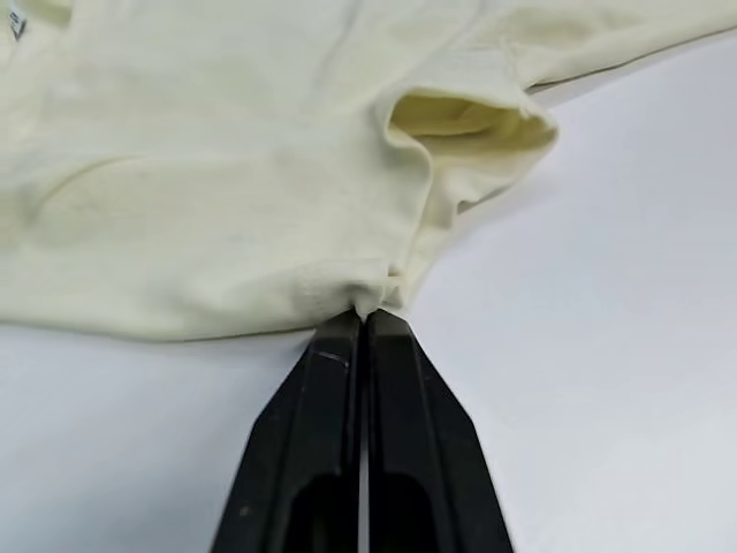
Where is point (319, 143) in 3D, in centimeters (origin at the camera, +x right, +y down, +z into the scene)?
(-1.5, -5.0, 11.4)

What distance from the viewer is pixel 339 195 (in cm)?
10.9

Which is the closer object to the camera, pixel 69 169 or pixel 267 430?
pixel 267 430

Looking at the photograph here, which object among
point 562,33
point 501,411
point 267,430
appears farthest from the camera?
point 562,33

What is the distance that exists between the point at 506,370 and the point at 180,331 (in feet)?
0.301

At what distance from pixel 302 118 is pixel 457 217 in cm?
6.5

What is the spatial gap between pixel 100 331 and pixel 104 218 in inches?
1.43

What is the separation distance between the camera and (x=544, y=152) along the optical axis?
0.108 meters

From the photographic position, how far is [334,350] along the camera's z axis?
0.073m

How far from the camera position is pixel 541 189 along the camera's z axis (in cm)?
12.3

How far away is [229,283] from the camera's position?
0.318 ft

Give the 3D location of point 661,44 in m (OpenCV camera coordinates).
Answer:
(0.118, -0.101, 0.137)

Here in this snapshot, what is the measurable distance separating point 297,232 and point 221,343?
0.039 m

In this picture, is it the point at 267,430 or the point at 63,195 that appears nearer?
the point at 267,430

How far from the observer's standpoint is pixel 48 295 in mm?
104

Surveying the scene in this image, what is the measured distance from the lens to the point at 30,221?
4.24 inches

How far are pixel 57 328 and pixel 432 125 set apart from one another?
13.1 centimetres

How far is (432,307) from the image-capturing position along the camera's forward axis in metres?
0.100

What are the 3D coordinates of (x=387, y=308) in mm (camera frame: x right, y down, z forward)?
(6, 3, 96)

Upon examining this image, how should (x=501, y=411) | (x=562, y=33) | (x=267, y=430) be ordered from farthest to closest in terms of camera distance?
(x=562, y=33)
(x=501, y=411)
(x=267, y=430)

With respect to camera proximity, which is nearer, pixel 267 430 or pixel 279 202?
pixel 267 430

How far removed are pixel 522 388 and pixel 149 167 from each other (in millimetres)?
130

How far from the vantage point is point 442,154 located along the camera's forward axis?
0.112 meters
